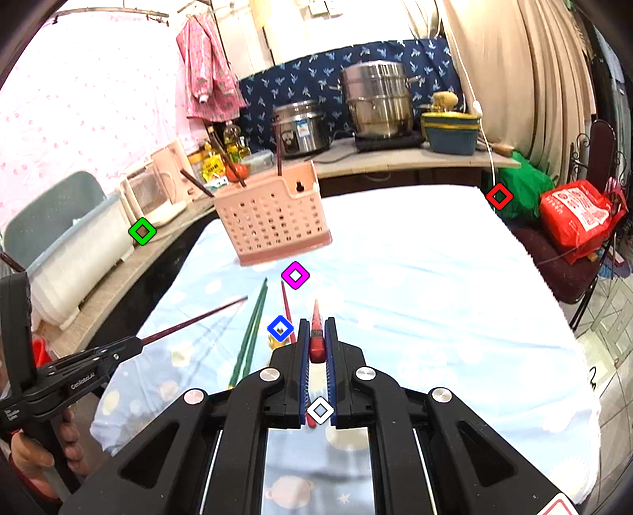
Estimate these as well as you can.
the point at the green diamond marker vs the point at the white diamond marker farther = The point at the green diamond marker
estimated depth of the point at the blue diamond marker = 31.4 centimetres
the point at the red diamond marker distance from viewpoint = 74.4 centimetres
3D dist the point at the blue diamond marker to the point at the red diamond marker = 94.6 centimetres
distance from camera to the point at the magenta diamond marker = 39.5 centimetres
